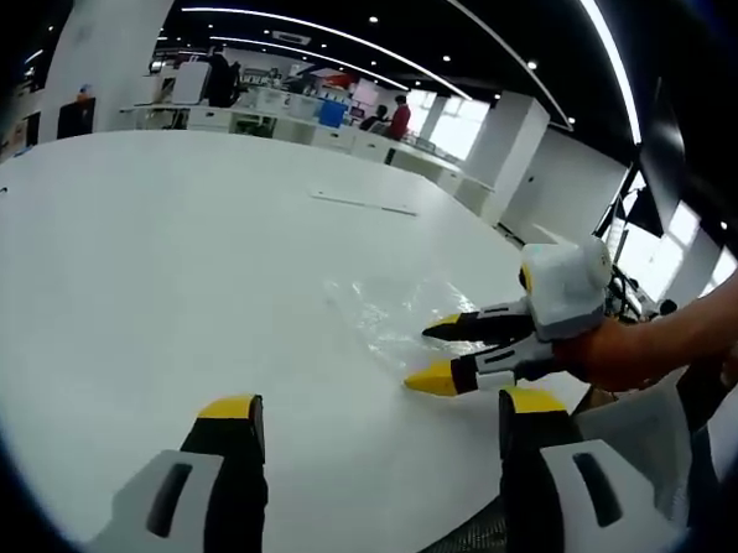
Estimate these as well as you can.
Point (295, 94) appears at a camera distance of 182.7 cm.
Checking the thin strip at (365, 205) against the bag at (378, 312), the one with less depth is the bag.
The bag at (378, 312) and the thin strip at (365, 205) are 35.7 cm apart.
From where the picture was taken, point (416, 463) is about 17.2 cm away.
The depth of point (245, 308) is 24.7 cm.
The distance from point (438, 172) to point (416, 463) is 310.2 cm.
